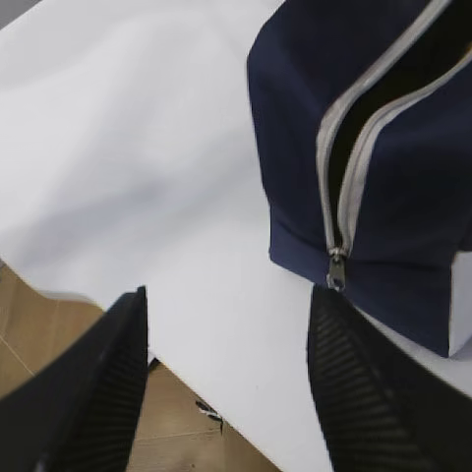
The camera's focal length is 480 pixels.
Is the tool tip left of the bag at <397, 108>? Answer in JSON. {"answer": true}
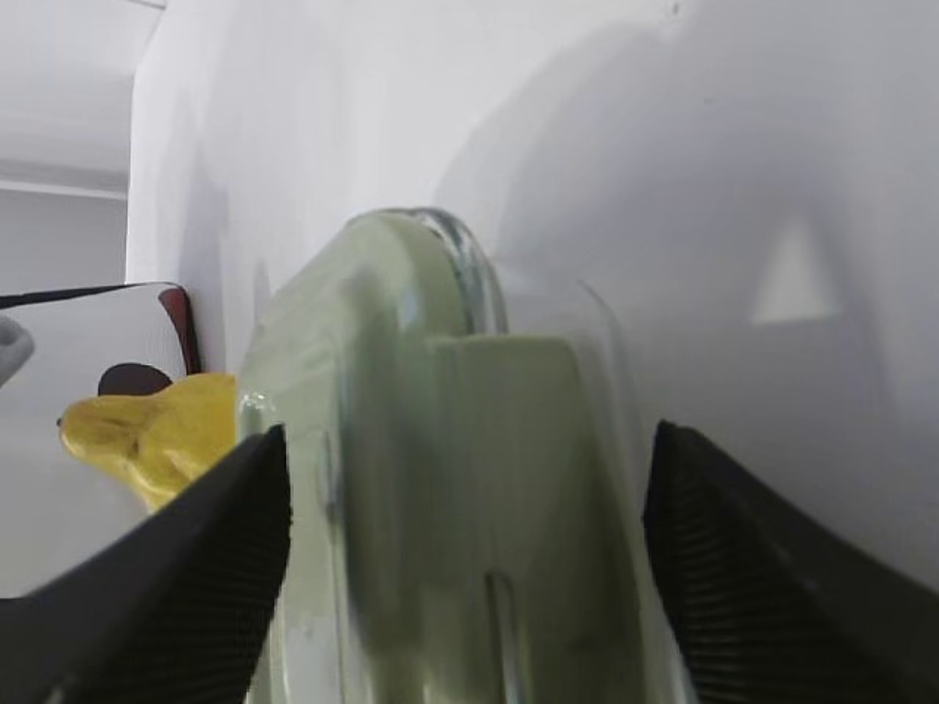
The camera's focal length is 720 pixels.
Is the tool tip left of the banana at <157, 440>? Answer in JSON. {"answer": false}
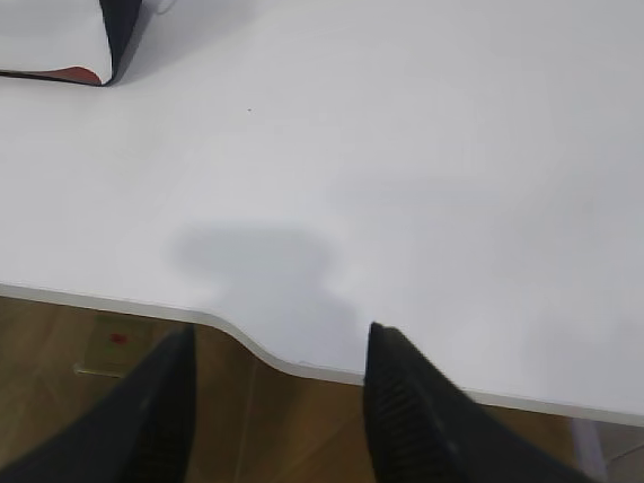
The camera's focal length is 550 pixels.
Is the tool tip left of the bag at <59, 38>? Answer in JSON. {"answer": false}
